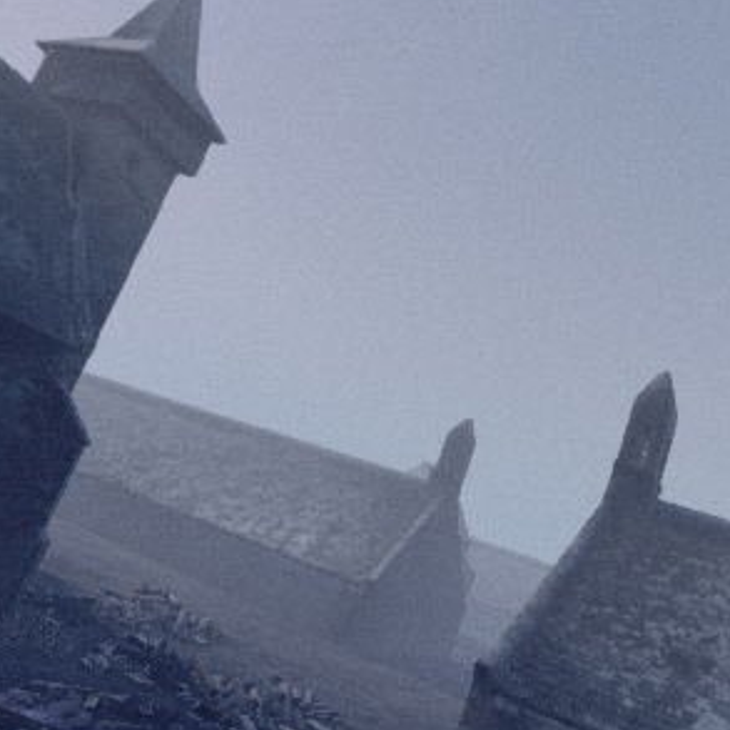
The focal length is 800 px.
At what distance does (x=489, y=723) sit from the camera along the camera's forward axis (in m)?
17.9

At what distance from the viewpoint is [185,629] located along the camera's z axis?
1078 inches

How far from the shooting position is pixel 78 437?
20.4m

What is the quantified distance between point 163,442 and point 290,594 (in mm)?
15759

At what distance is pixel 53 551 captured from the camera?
34.7 meters

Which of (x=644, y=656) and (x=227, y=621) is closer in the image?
(x=644, y=656)

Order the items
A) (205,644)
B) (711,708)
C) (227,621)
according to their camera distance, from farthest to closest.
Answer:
(227,621), (205,644), (711,708)

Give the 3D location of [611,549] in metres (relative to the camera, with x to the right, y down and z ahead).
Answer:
(7.11, 5.28, 22.36)

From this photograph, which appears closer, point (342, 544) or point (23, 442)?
point (23, 442)

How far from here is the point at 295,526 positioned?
4217 cm

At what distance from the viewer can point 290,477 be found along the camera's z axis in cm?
4639

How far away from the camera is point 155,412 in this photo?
180 ft

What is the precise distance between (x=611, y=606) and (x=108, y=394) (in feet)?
145

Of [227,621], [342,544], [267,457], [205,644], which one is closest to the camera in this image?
[205,644]

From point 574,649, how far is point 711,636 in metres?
3.47

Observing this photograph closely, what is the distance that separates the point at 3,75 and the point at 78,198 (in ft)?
11.6

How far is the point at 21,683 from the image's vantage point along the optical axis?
651 inches

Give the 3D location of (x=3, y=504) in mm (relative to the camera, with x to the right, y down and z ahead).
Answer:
(-8677, 3395, 20049)

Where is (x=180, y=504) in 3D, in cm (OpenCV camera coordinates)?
(-990, 765, 4449)

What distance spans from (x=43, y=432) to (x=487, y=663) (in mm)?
12153

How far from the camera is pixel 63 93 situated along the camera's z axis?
24027 mm

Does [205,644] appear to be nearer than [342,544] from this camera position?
Yes

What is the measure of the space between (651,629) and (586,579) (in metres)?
2.24
